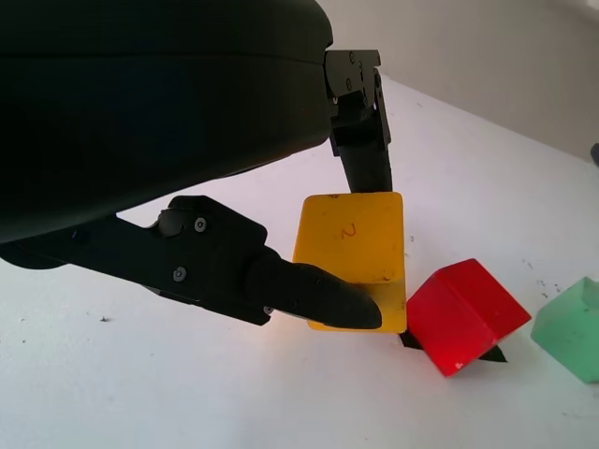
the red block @ (x=462, y=314) camera distance: 21 centimetres
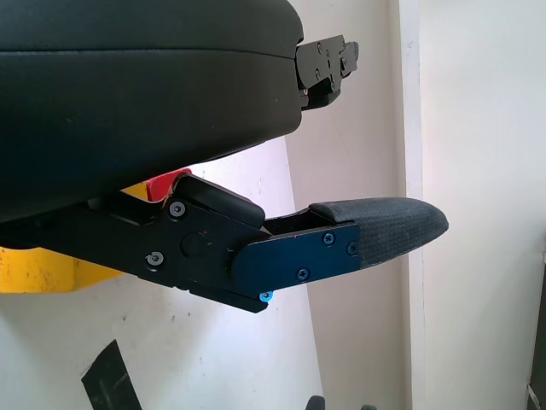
point (x=15, y=304) camera distance: 15 centimetres
